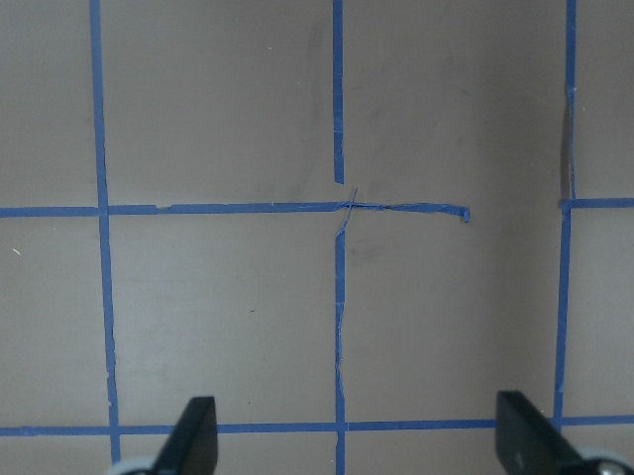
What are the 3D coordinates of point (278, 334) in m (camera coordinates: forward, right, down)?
(0.494, -0.048, 0.109)

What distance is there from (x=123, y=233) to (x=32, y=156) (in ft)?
0.394

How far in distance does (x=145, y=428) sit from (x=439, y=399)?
12.79 inches

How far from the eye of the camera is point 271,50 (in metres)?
0.464

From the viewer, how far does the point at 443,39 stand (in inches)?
18.28

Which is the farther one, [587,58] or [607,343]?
[607,343]

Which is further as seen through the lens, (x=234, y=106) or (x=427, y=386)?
(x=427, y=386)

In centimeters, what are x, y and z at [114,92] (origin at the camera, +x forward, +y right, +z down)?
(46.5, -21.2, -14.5)

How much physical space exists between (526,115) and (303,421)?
403 mm

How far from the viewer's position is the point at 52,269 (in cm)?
48.3

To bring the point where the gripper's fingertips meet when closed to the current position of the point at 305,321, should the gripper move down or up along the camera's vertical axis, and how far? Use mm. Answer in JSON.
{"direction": "down", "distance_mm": 33}

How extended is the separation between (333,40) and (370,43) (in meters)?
0.038

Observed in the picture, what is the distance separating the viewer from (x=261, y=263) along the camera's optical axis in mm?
486

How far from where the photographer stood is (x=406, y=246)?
0.486m

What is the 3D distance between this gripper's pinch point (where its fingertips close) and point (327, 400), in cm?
36.3

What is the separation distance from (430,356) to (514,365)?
0.306 ft

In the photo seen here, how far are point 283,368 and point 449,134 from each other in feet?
1.001

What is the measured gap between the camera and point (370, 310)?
49.2 cm

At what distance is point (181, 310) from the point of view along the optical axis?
49.0 centimetres

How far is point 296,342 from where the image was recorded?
49.5 centimetres

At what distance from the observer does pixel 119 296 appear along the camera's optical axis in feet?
1.600

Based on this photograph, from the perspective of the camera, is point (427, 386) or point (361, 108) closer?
point (361, 108)

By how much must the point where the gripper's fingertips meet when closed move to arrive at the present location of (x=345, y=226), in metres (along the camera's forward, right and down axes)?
(0.323, 0.013, -0.069)

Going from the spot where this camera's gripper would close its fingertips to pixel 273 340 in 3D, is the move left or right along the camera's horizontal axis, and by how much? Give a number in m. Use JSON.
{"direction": "left", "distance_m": 0.064}

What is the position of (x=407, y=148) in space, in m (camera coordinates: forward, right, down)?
(0.475, 0.088, -0.089)
